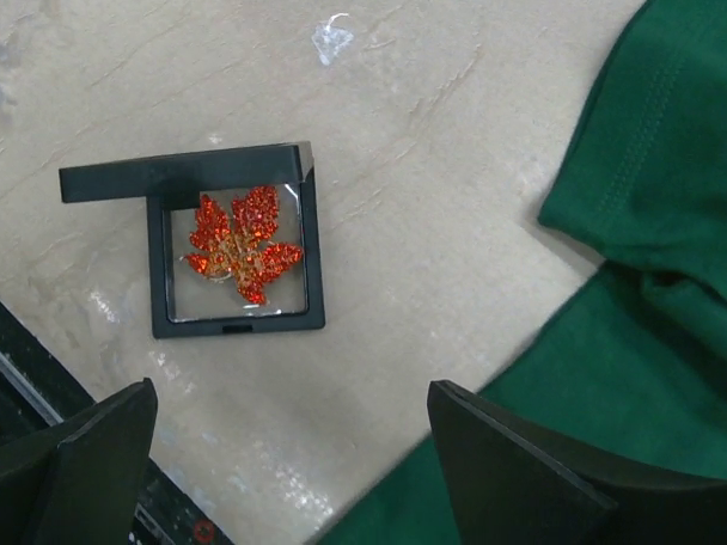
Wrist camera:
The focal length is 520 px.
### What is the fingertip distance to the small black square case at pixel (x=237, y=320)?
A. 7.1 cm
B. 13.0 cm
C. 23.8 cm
A. 7.1 cm

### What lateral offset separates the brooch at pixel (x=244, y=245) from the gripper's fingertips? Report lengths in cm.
left: 1.9 cm

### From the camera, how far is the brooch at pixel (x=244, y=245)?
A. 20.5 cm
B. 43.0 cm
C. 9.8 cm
A. 20.5 cm

